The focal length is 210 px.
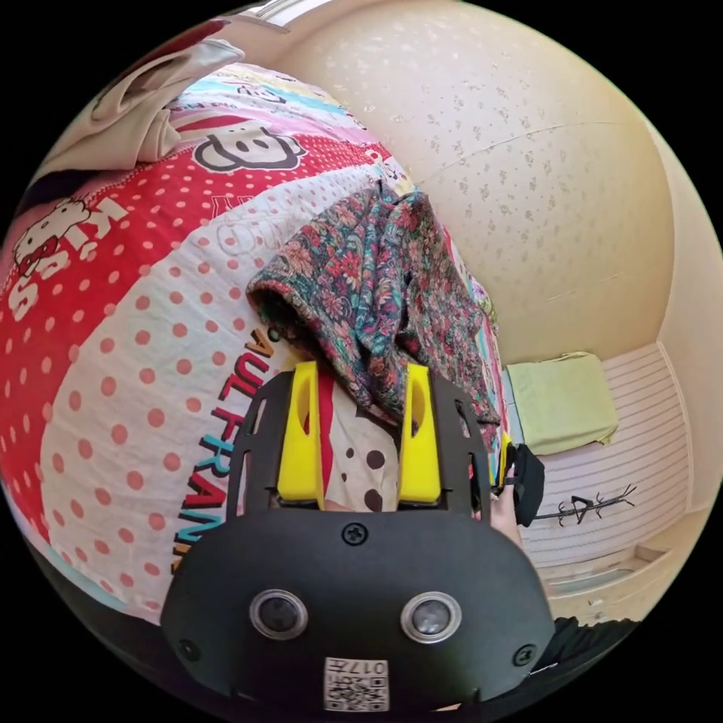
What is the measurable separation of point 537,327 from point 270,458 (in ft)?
6.58

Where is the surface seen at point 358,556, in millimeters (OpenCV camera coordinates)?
(-1, 46, 41)

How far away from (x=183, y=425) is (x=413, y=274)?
0.31m

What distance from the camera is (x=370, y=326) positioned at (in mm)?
182

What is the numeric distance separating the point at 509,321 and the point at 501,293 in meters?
0.29

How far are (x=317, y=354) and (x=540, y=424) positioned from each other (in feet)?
6.76

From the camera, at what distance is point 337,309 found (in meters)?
0.17

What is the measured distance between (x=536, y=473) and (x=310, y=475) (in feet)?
3.28

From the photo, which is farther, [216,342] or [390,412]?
[390,412]

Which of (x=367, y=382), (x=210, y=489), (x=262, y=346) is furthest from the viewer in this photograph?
(x=367, y=382)

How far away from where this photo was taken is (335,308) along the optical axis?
0.17 m

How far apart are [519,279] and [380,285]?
151.2 cm

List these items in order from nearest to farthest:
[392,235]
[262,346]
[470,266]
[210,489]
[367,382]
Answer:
1. [210,489]
2. [262,346]
3. [367,382]
4. [392,235]
5. [470,266]

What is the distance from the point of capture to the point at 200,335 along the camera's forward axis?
0.304ft

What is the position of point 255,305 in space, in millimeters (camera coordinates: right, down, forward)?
(-69, -41, 122)

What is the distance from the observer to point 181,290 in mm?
87

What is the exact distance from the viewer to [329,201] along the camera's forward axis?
21.7 cm

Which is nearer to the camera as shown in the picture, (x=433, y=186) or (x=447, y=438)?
(x=447, y=438)

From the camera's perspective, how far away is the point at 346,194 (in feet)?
0.84

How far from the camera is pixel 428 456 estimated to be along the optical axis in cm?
7.3

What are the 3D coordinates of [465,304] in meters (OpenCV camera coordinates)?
(0.311, -0.201, 0.590)

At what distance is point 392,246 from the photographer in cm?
23.9

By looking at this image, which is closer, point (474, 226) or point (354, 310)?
point (354, 310)
